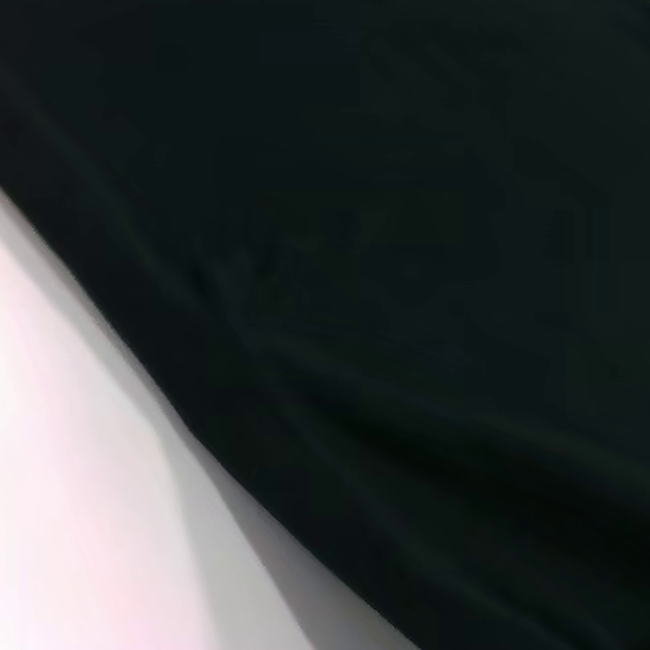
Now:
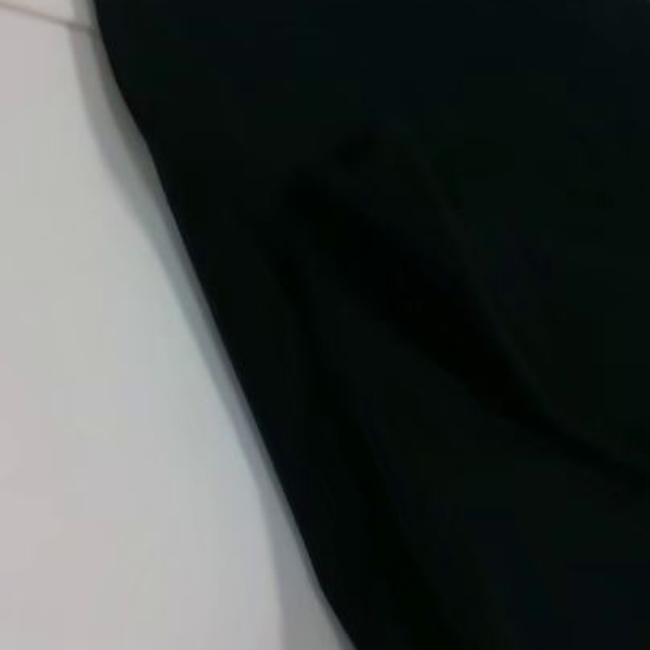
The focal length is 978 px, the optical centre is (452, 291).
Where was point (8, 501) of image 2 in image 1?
out of view
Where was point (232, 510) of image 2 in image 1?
[89, 352]
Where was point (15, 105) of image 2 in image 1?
out of view
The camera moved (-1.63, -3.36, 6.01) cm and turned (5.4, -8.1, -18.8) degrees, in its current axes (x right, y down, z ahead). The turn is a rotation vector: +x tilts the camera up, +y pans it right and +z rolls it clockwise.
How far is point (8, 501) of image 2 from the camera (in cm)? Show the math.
Match in image 1: out of view, so can't triangulate
Depth: about 19.6 cm
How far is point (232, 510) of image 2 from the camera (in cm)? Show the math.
Match in image 1: (89, 352)
Lens distortion: small
Corrected for the turn = (89, 352) rotated by (-5.4, 8.1, 18.8) degrees = (221, 345)
Disparity in y = 345 - 510 = -165 px
Pixels from centre = 345 - 291 = 54 px
Depth = (focal length * move down - pixels from centre * move ahead) / disparity = (978 * (-3.36) - 54 * 6.01) / (-165) = (-3286.08 - 324.54) / (-165) = -3610.62 / (-165) = 21.9 cm
